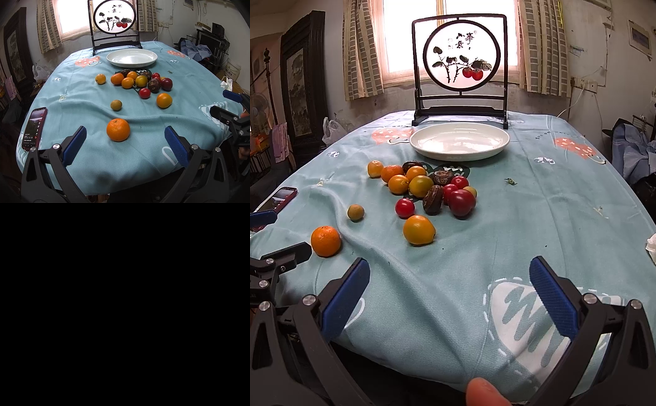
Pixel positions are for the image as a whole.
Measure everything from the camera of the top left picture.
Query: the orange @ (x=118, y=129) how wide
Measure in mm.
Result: about 44mm
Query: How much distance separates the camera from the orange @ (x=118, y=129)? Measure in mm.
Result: about 163mm
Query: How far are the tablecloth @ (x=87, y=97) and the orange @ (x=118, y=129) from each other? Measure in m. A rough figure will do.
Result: about 0.17m
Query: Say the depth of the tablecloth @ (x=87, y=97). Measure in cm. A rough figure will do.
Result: about 28cm
